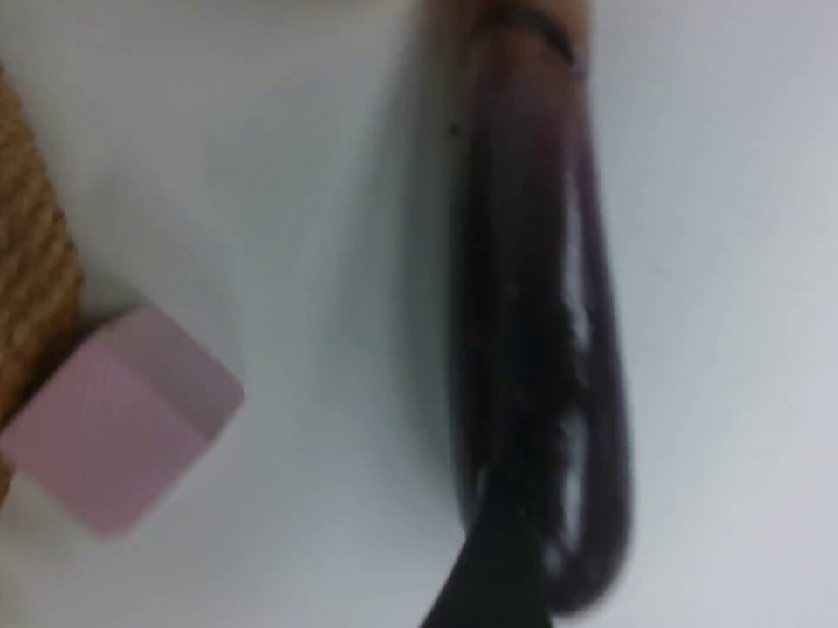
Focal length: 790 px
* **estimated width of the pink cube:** 48 mm
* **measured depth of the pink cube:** 169 mm
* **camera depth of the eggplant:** 168 mm
